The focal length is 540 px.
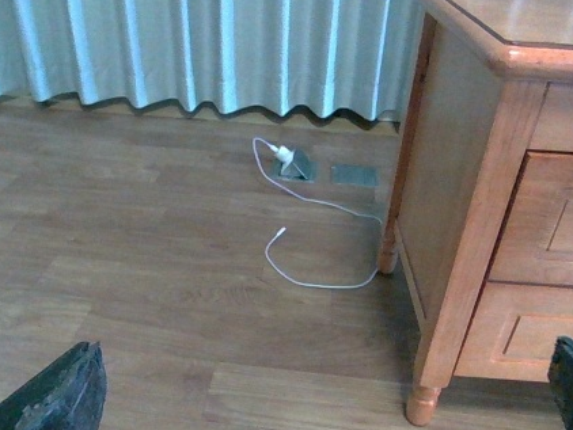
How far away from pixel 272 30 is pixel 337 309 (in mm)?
946

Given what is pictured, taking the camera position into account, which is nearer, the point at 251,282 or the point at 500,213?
the point at 500,213

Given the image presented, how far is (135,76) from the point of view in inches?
64.59

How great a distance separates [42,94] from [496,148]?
1.547 meters

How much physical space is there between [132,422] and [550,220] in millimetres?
574

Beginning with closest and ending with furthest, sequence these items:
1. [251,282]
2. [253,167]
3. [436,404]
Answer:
[436,404]
[251,282]
[253,167]

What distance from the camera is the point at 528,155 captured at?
515 mm

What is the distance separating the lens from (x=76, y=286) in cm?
96.4

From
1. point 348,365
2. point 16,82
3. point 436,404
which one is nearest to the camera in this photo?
point 436,404

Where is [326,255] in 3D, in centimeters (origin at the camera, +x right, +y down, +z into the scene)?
(8.0, 8.3, 109.6)

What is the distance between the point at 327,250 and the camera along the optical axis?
1.111 m

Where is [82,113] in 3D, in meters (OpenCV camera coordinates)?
(-0.652, -0.323, 1.727)

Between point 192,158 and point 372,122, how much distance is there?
0.590 m

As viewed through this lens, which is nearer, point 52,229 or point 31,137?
point 52,229

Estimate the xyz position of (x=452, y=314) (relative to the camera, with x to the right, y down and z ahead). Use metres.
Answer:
(0.188, 0.113, 0.613)

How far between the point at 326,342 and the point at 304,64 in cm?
99.5

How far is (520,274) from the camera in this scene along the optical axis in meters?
0.583

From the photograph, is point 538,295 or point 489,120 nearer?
point 489,120

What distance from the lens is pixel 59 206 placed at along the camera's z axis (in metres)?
1.204

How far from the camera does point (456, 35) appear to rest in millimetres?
570

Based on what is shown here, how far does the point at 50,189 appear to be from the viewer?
1.273 m

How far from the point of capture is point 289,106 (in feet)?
5.604

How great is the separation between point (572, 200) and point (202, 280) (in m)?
0.650
